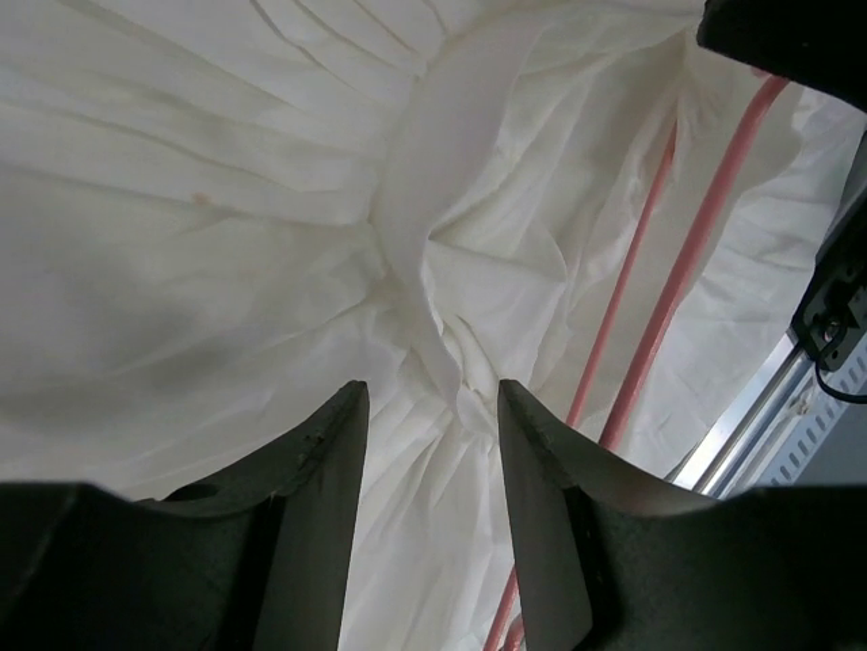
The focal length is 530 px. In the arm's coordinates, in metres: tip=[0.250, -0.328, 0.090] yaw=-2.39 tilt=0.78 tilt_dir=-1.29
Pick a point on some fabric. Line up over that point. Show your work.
Fabric: at (272, 202)
Going straight down, the gripper lands at: (366, 345)
Gap right in the picture ≈ -0.030 m
Gap up in the picture ≈ 0.054 m
Picture right, in the arm's axes = (cos(yaw), sin(yaw)) = (cos(-2.39), sin(-2.39)) = (-0.731, -0.683)
Picture up, in the arm's axes = (-sin(yaw), cos(yaw)) = (0.683, -0.731)
Move = gap right * picture right + gap up * picture up = -0.030 * (-0.731, -0.683) + 0.054 * (0.683, -0.731) = (0.059, -0.019) m
Goal = tip + move = (0.250, -0.328) + (0.059, -0.019) = (0.309, -0.347) m
Length of the move = sqrt(0.059^2 + (-0.019)^2) = 0.062 m
Already lined up (within 0.02 m)? 0.062 >= 0.02, so no
